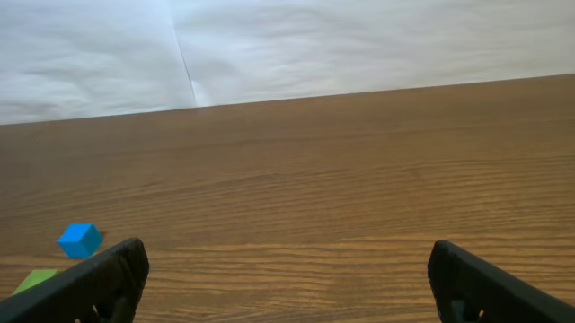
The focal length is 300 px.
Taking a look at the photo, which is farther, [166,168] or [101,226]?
[166,168]

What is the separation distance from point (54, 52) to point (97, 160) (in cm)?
27.3

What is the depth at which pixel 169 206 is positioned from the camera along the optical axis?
378 millimetres

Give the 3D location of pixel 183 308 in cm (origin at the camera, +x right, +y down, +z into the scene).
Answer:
(-9.1, 12.7, 25.9)

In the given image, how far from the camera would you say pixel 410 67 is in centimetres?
58.1

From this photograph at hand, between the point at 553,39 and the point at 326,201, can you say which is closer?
the point at 326,201

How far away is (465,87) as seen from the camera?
58.0 centimetres

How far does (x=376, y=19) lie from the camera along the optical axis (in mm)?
532

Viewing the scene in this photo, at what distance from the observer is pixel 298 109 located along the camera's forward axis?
57.3 centimetres

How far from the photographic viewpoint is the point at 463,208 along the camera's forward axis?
32.1 centimetres

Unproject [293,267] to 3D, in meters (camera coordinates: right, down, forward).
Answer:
(0.007, 0.099, 0.282)

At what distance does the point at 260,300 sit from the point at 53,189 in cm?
38.2

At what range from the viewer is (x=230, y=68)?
0.589 meters

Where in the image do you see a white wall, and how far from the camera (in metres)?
(360,45), 0.558 metres

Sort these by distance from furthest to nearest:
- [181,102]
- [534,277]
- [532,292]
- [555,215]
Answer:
[181,102], [555,215], [534,277], [532,292]

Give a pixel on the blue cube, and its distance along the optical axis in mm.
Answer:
(80,240), 312 mm

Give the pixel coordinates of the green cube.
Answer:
(37, 280)

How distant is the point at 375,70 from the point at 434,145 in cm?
22.9

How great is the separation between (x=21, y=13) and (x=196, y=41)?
323 millimetres

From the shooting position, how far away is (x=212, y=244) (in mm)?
317
